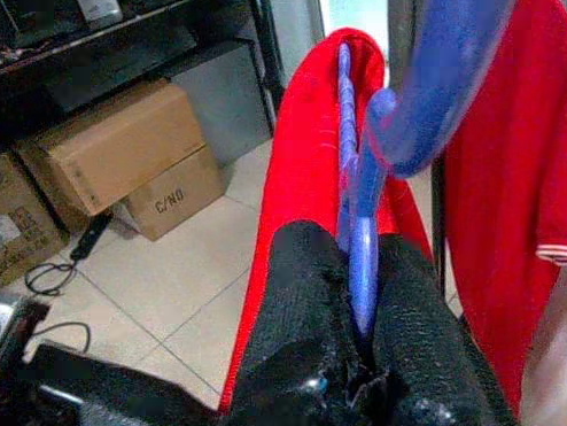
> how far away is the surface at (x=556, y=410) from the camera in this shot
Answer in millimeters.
Roughly 643 millimeters.
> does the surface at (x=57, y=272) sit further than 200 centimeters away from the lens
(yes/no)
No.
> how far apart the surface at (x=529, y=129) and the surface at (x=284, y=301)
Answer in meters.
Roughly 0.453 meters.
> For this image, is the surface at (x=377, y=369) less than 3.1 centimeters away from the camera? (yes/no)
No.
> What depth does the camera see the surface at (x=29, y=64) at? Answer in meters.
Roughly 1.175 meters.
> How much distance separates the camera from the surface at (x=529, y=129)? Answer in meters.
Roughly 0.438 meters.
